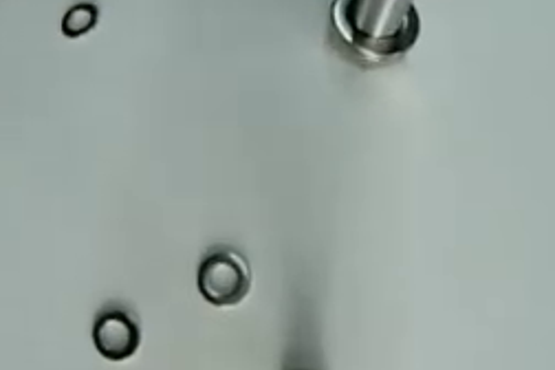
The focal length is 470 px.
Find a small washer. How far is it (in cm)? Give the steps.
Position in the image: (221, 278)
Edges: (223, 249), (223, 305)
Size in pixels = 305 - 249 = 56 px
True size: about 2.0 cm
Depth = focal length * true size / size in pixels = 470 * 2.0 / 56 = 16.8 cm
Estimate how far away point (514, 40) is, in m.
0.193
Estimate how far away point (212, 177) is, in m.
0.174
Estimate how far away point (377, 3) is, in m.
0.152
